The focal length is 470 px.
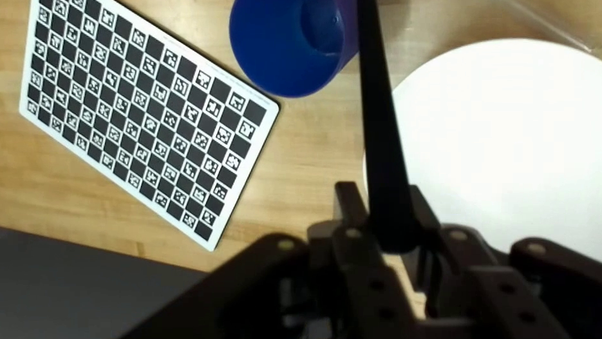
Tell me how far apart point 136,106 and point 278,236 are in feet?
1.372

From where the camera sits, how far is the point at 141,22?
0.454 metres

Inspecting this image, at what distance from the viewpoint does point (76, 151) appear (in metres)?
0.567

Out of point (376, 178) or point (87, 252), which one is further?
point (87, 252)

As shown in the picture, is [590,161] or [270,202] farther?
[270,202]

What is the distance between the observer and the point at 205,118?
1.520 ft

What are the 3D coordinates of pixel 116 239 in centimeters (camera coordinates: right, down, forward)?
(-23.4, 8.9, 59.9)

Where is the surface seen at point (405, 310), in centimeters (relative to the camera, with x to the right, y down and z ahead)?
(2.0, 2.7, 9.1)

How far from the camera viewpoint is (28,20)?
1.709 ft

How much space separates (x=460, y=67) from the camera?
0.301 m

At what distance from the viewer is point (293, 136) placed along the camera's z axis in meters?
0.433

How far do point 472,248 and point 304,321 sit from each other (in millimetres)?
48

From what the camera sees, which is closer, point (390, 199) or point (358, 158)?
point (390, 199)

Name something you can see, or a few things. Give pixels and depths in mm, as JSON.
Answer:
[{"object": "white bowl", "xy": [528, 148], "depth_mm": 336}, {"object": "held black fork", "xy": [376, 90], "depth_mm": 170}]

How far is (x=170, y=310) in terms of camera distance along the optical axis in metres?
0.095

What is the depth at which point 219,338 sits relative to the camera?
0.296 ft

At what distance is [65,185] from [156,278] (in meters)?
0.166

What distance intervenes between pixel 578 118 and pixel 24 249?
75.3cm
